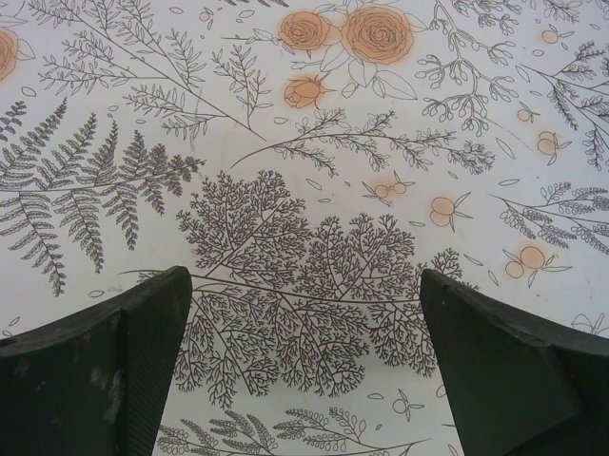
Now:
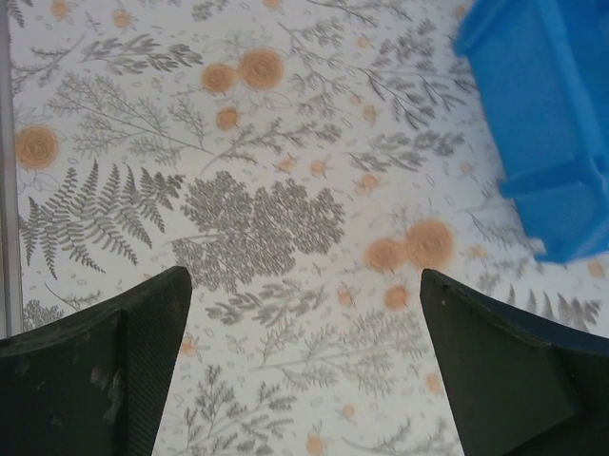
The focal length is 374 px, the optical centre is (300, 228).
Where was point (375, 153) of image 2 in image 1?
[550, 210]
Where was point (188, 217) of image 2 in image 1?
[186, 234]
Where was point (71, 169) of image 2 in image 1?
[20, 104]
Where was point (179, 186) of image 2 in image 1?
[188, 177]
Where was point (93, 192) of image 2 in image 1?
[39, 148]
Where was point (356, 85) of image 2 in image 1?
[530, 94]
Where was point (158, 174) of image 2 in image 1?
[159, 148]
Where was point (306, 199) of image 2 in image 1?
[412, 259]
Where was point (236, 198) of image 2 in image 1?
[282, 223]
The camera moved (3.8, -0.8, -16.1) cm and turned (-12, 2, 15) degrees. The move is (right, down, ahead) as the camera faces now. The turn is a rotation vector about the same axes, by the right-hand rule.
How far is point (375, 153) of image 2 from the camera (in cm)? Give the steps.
Same point in image 1: (550, 210)
Lens distortion: small
With the camera's turn undone = (550, 210) rotated by (12, -2, -15) degrees = (520, 66)
Shift in x = 520 - 375 = 145 px
Pixels from centre = 520 - 300 = 220 px
Depth = (focal length * move right - pixels from centre * move ahead) / shift = (374 * 3.8 - 220 * (-16.1)) / 145 = (1421.2 - (-3542)) / 145 = 4963.2 / 145 = 34.2 cm
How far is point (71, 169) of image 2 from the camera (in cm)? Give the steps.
Same point in image 1: (20, 104)
Lens distortion: small
With the camera's turn undone = (20, 104) rotated by (12, -2, -15) degrees = (-60, 96)
Shift in x = -60 - 71 = -131 px
Pixels from centre = -60 - 300 = -360 px
Depth = (focal length * move right - pixels from centre * move ahead) / shift = (374 * 3.8 - (-360) * (-16.1)) / (-131) = (1421.2 - 5796) / (-131) = -4374.8 / (-131) = 33.4 cm
